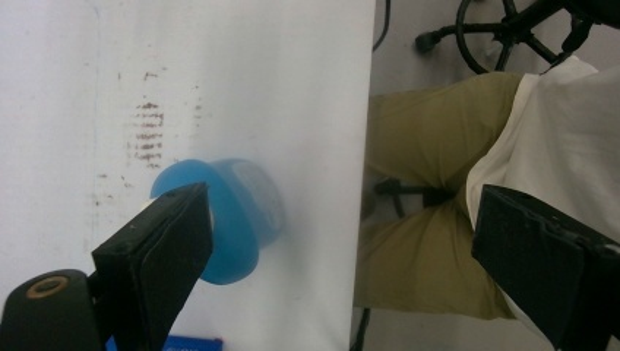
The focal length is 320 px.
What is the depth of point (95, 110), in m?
0.352
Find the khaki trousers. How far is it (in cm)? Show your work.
Position in the image: (436, 127)
Endpoints: (433, 312), (440, 88)
Span in the image = sqrt((440 - 433)**2 + (312 - 88)**2) = 224 px
Real span ~ 33.2 cm
Depth = focal length * real span / span in the image = 320 * 33.2 / 224 = 47.4 cm
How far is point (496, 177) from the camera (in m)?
0.431
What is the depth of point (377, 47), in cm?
95.6
